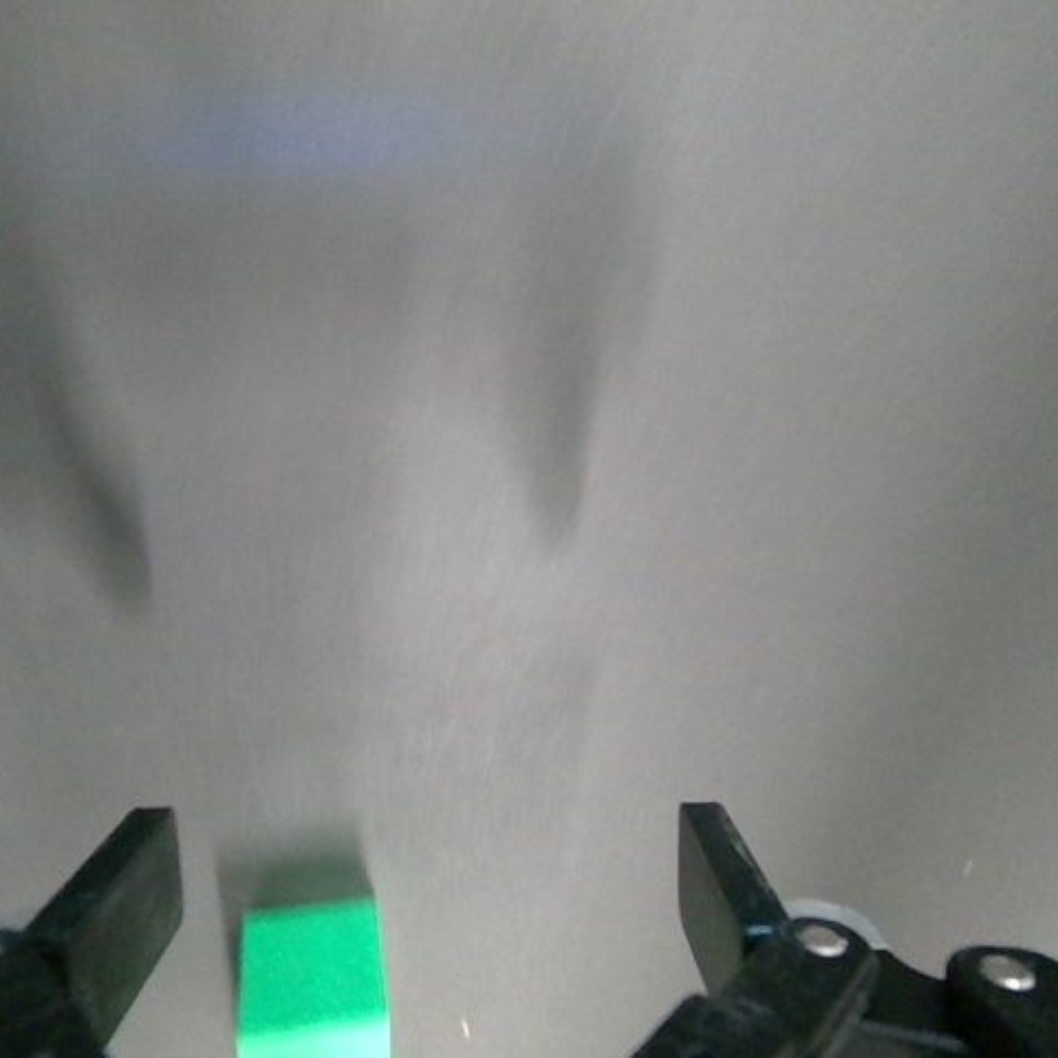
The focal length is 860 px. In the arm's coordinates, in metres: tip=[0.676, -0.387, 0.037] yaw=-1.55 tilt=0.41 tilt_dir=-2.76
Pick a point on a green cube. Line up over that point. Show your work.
Green cube: at (314, 959)
Spot straight below the gripper: (411, 709)
Error right in the image ≈ -0.029 m
Error up in the image ≈ -0.064 m
Image right, in the arm's axes = (cos(yaw), sin(yaw)) = (cos(-1.55), sin(-1.55)) = (0.021, -1.000)
Image up, in the arm's axes = (-sin(yaw), cos(yaw)) = (1.000, 0.021)
Move = error right · image right + error up · image up = -0.029 · (0.021, -1.000) + (-0.064) · (1.000, 0.021) = (-0.065, 0.028) m
Target = tip + move = (0.676, -0.387) + (-0.065, 0.028) = (0.611, -0.359) m
Length of the move = √((-0.065)² + 0.028²) = 0.071 m
Lined up already (within 0.02 m)? 0.071 ≥ 0.02, so no
